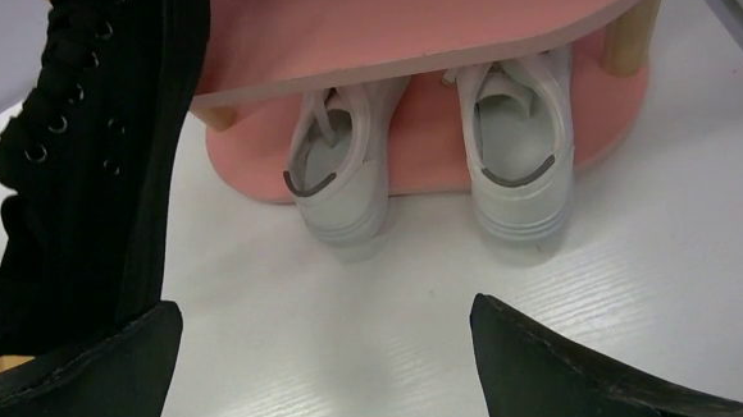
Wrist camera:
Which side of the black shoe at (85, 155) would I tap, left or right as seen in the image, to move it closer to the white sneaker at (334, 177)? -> left
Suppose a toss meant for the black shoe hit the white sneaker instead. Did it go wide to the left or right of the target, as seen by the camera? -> right
